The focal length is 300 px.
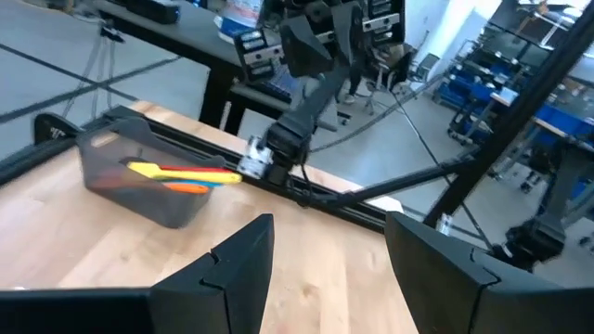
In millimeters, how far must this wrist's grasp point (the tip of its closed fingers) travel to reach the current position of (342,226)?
543

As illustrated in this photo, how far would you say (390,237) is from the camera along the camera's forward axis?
101 millimetres

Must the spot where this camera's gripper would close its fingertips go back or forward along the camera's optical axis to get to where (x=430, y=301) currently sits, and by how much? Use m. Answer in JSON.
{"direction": "back", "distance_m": 0.034}

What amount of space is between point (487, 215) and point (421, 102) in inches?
122.20

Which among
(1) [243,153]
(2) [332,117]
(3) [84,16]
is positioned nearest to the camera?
(1) [243,153]

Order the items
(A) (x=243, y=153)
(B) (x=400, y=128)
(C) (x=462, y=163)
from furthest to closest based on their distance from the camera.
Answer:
(B) (x=400, y=128) > (A) (x=243, y=153) > (C) (x=462, y=163)

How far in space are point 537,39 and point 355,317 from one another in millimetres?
5970

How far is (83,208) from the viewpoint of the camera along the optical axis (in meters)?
0.43

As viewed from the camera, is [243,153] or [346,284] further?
[243,153]

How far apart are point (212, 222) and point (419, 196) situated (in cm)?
273.0

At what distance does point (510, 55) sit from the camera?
15.651 feet

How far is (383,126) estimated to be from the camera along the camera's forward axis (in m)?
4.21

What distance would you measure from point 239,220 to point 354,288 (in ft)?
0.75

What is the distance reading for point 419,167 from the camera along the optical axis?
344.4 centimetres

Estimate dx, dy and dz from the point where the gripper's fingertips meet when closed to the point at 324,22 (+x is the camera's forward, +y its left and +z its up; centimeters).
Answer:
(19.2, -1.5, 16.8)

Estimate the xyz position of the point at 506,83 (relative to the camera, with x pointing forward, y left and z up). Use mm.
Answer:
(4761, -3315, 1378)

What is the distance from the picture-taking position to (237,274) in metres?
0.07

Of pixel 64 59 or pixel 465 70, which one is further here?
pixel 465 70

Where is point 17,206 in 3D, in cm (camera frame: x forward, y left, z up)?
(39.7, 37.6, -4.9)

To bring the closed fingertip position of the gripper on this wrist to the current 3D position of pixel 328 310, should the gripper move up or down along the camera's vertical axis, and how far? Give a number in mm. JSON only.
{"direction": "down", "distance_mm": 192}

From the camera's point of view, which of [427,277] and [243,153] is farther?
[243,153]

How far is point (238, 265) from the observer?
6.7cm

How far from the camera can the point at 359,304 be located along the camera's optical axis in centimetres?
48.1

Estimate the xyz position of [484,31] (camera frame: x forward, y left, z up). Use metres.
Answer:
(4.714, -2.945, 2.204)

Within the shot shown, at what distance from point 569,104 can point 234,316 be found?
16.645ft

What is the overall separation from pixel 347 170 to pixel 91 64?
96.53 inches

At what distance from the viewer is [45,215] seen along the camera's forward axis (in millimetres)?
402
